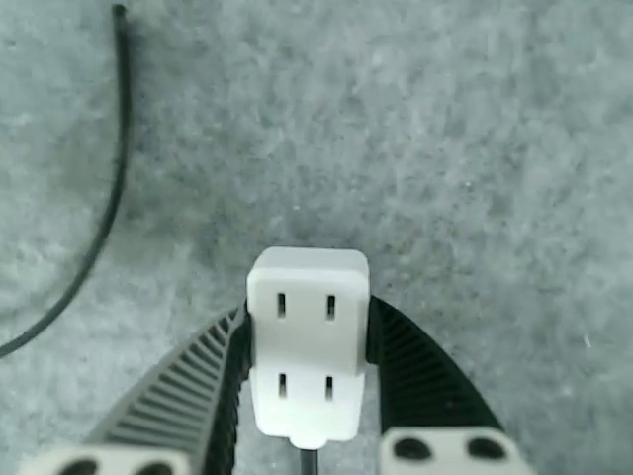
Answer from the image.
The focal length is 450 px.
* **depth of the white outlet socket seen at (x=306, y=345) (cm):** 12.0
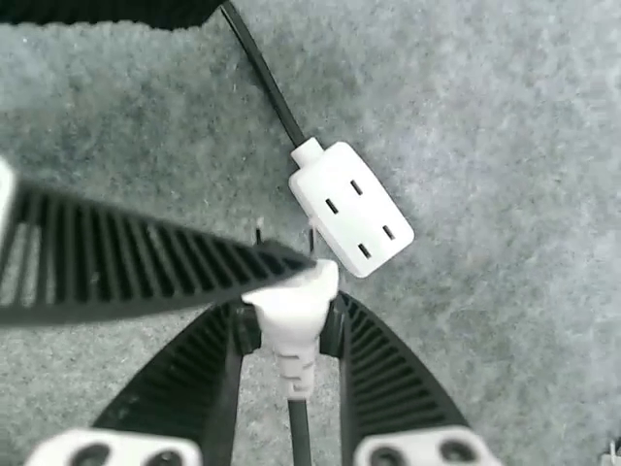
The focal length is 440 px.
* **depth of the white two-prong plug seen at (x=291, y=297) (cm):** 11.9
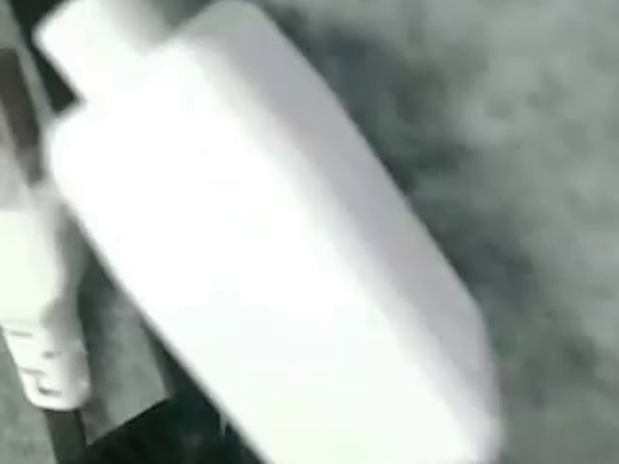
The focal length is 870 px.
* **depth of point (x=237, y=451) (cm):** 11.9
